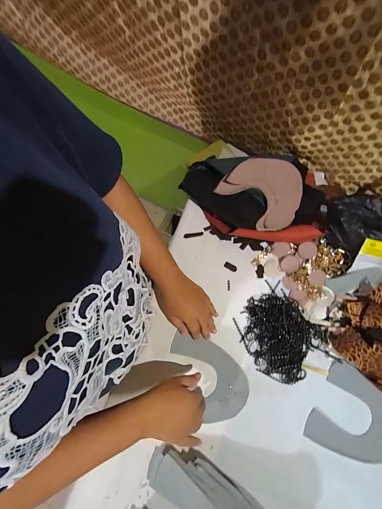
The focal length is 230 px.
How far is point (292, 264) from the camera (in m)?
0.470
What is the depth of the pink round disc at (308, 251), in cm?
46.8
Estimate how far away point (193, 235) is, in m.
0.493
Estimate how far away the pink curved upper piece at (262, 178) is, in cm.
50.8
